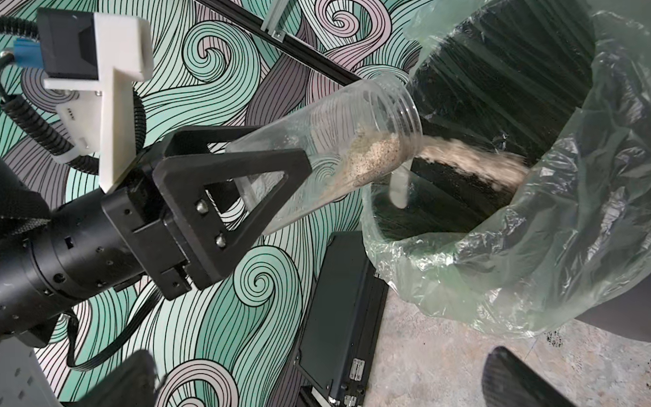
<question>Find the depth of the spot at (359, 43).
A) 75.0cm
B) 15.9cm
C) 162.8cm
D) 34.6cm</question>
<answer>A</answer>
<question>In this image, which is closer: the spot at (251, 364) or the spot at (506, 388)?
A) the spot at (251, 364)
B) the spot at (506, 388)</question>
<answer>B</answer>
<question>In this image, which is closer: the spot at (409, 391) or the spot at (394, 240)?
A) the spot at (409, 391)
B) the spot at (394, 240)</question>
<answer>B</answer>
